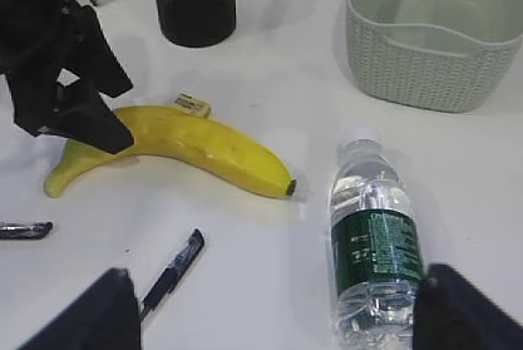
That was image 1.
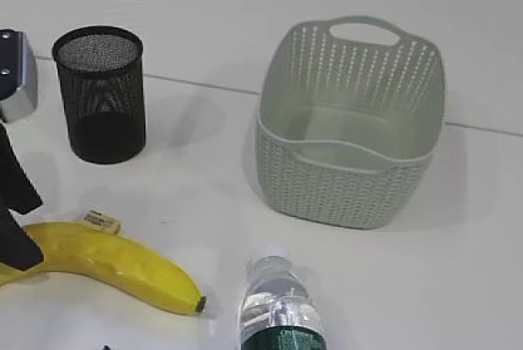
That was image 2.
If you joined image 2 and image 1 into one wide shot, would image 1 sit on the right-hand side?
no
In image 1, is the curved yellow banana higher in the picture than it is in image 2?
yes
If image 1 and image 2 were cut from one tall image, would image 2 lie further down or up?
up
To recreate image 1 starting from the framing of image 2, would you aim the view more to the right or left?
left
